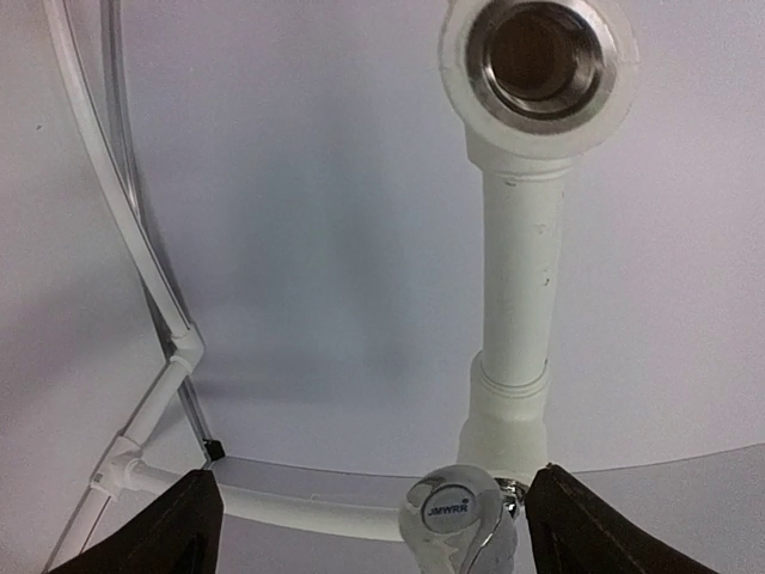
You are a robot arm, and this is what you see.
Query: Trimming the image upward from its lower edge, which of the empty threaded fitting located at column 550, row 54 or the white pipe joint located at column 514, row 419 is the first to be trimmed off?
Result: The white pipe joint.
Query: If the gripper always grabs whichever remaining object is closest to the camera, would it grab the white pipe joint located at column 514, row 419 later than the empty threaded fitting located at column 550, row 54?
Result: Yes.
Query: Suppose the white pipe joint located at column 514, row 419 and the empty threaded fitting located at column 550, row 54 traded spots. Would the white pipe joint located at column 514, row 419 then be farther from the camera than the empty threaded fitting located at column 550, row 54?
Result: No.
